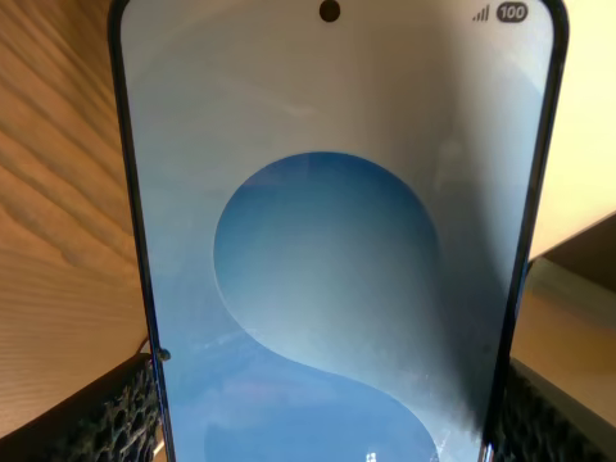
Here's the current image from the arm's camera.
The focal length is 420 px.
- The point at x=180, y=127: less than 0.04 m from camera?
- no
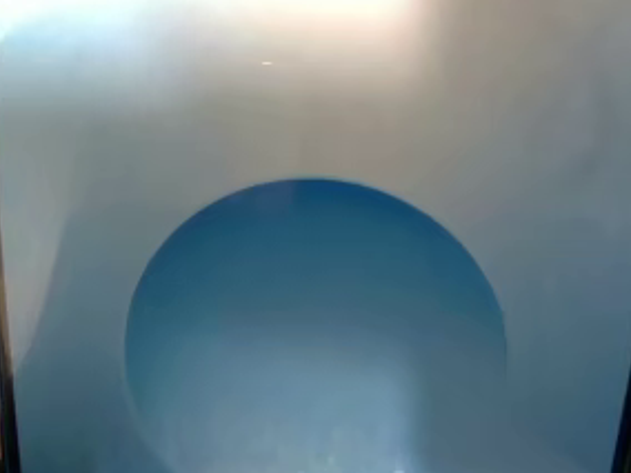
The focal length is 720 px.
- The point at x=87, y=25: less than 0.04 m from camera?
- no
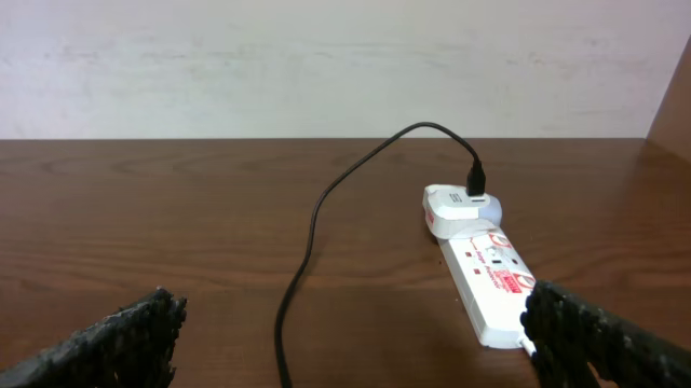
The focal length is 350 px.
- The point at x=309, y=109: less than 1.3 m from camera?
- yes
